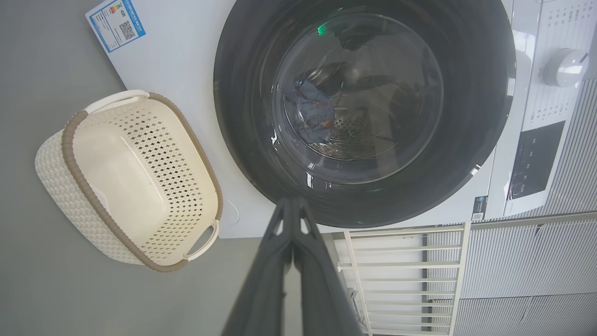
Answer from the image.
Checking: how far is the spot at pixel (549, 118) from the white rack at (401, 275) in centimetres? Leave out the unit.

158.4

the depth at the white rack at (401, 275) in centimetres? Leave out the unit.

161.7

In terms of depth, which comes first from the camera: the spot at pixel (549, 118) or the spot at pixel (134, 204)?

spot at pixel (549, 118)

